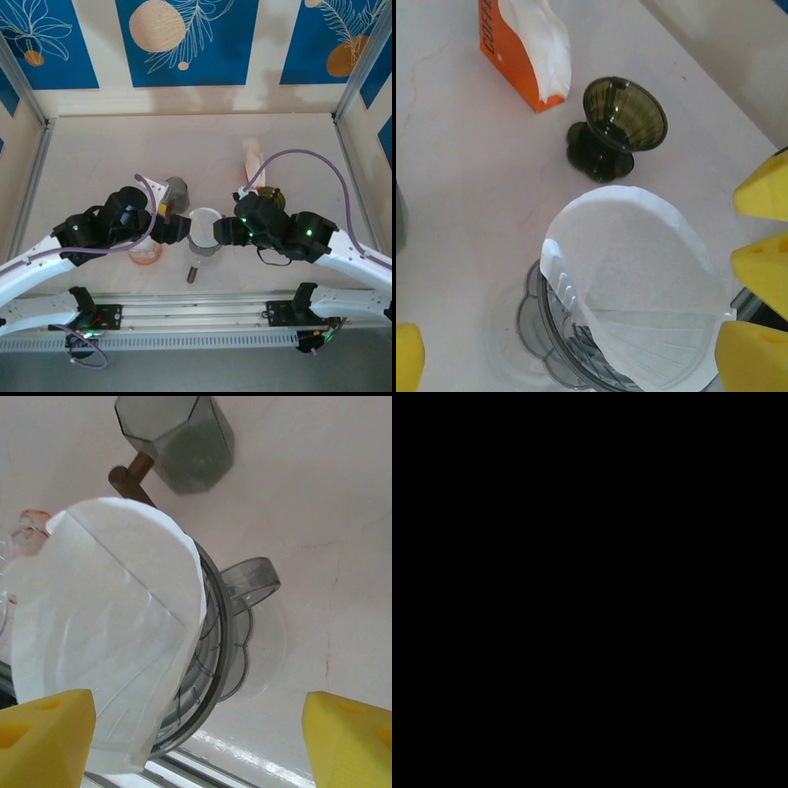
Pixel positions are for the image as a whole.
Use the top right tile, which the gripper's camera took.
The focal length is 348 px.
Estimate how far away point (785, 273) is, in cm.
12.8
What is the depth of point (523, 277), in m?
0.356
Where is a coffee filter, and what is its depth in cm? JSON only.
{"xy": [633, 277], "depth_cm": 20.6}
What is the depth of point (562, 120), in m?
0.466
